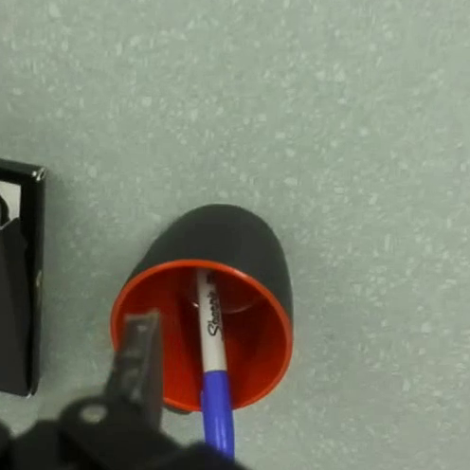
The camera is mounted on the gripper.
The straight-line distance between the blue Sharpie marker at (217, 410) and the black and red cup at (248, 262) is 7.3 cm.
